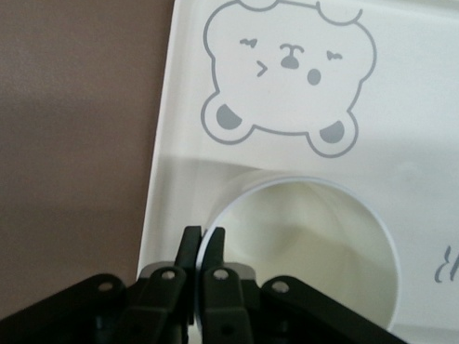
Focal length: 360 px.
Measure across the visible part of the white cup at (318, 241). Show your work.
True size ≈ 7.8 cm
Opposite edges: (222, 207), (398, 269)
Apparent size = √((398 − 222)² + (269 − 207)²) = 187 px
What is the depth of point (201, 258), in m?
0.135
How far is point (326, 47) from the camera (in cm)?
21.2
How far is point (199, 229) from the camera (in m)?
0.161
